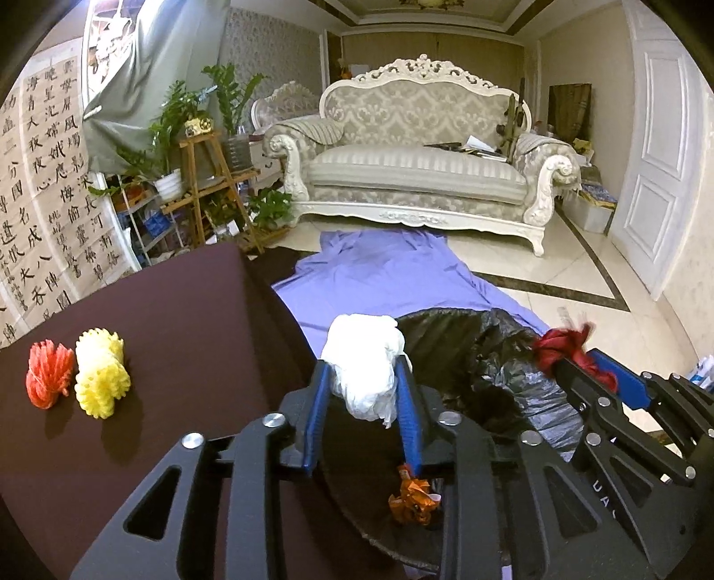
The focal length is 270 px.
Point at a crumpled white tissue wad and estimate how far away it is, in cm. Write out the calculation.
Pixel: (364, 357)
Endpoints: (327, 362), (394, 372)
Span in the image = √((394 − 327)² + (372 − 362)²) = 68 px
Actual span ≈ 2.8 cm
Depth = focal length × actual span / span in the image = 270 × 2.8 / 68 = 11.1 cm
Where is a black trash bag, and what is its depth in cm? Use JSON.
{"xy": [513, 357], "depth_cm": 27.9}
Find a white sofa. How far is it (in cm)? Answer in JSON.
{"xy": [420, 174], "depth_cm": 129.9}
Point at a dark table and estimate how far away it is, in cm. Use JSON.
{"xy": [179, 321], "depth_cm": 21.4}
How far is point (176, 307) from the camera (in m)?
0.230
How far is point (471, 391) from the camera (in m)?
0.314
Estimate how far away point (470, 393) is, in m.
0.317
